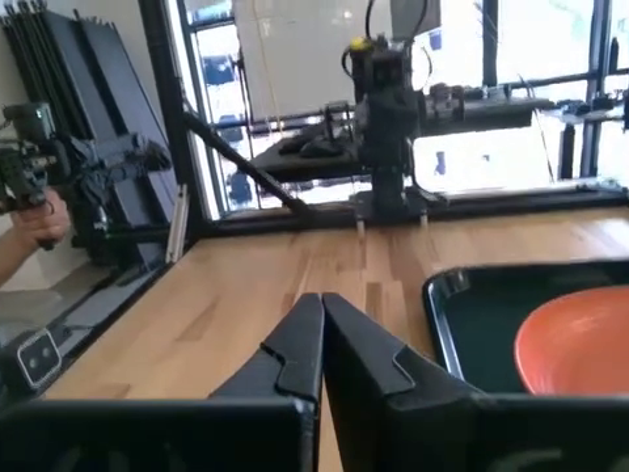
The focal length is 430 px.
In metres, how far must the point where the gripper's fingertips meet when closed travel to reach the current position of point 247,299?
0.453

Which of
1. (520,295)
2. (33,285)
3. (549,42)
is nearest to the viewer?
(520,295)

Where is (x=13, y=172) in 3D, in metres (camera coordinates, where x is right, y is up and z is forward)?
(-0.433, 0.092, 0.576)

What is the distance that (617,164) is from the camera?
10.295ft

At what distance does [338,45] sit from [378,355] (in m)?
3.135

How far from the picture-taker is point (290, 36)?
2926 millimetres

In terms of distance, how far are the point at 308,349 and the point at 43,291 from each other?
3.051m

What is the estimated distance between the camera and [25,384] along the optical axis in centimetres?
38.8

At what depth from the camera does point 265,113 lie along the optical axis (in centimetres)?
314.7

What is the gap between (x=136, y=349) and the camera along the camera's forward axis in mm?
463

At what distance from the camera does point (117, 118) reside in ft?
8.770

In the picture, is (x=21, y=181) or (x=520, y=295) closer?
(x=520, y=295)

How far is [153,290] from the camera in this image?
60.5 centimetres

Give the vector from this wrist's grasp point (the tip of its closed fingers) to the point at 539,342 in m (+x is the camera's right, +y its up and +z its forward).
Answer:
(0.181, -0.069, 0.251)

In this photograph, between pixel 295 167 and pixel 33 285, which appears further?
pixel 33 285

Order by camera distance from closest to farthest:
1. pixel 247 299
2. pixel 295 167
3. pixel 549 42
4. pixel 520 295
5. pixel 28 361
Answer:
pixel 28 361, pixel 520 295, pixel 247 299, pixel 295 167, pixel 549 42

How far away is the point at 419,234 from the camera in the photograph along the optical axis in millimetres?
706

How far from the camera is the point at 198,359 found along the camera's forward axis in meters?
0.434

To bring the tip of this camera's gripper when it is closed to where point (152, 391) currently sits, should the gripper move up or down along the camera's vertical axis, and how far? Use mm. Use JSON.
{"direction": "down", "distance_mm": 129}

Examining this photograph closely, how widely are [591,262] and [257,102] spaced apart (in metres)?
2.929

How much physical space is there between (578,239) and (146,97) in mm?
2950

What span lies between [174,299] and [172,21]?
1.540 feet

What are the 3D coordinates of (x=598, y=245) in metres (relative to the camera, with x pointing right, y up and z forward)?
(0.377, -0.013, 0.592)

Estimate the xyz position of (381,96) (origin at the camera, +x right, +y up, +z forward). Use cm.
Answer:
(9.0, 18.9, 58.5)

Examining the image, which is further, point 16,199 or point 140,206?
point 140,206

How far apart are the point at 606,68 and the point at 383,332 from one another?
163.86 inches

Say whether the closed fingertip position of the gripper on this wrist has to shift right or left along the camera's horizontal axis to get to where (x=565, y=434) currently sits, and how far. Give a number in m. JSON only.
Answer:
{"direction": "right", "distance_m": 0.018}
